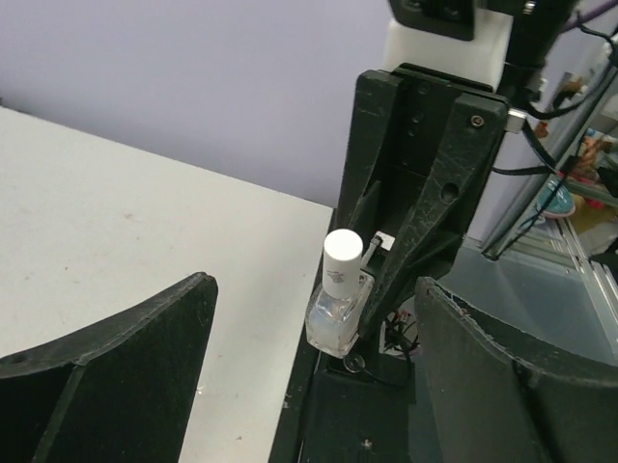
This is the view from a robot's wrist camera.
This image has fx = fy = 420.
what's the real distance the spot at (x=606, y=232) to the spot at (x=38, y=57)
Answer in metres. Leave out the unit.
2.215
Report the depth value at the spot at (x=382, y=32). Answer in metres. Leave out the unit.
0.664
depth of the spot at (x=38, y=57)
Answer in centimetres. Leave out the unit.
79.7
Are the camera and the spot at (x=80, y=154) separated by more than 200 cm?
no
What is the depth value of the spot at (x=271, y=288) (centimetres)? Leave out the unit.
64.0
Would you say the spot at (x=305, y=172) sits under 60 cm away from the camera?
no
